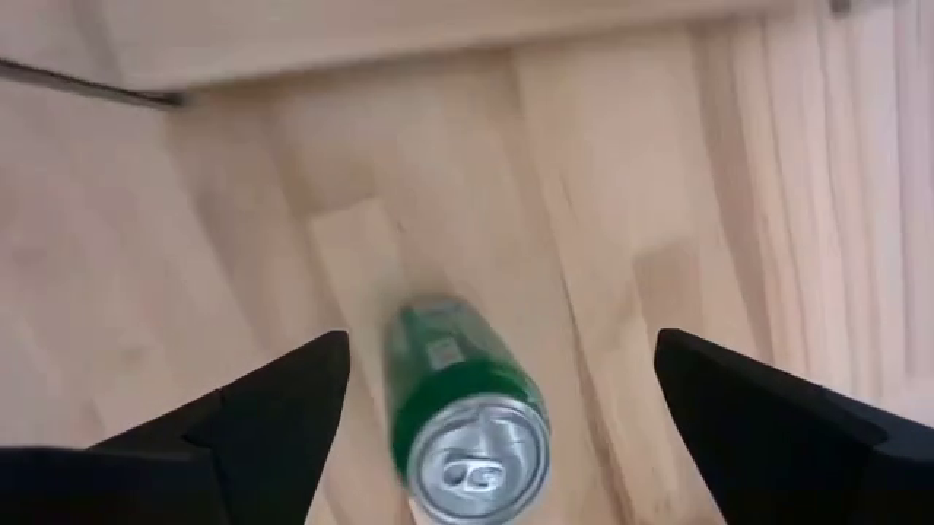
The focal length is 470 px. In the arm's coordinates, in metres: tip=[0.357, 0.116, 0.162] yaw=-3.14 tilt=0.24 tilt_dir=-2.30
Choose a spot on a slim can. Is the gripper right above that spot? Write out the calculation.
Slim can: at (464, 406)
Where the gripper would land: (435, 246)
Gap right in the image ≈ -0.004 m
Gap up in the image ≈ -0.034 m
Image right, in the arm's axes = (cos(yaw), sin(yaw)) = (cos(-3.14), sin(-3.14)) = (-1.000, -0.002)
Image up, in the arm's axes = (-sin(yaw), cos(yaw)) = (0.002, -1.000)
Move = gap right × image right + gap up × image up = -0.004 × (-1.000, -0.002) + (-0.034) × (0.002, -1.000) = (0.004, 0.034) m
Target = tip + move = (0.357, 0.116) + (0.004, 0.034) = (0.361, 0.150) m
Length of the move = √(0.004² + 0.034²) = 0.034 m
Lined up (within 0.02 m)? 0.034 ≥ 0.02, so no
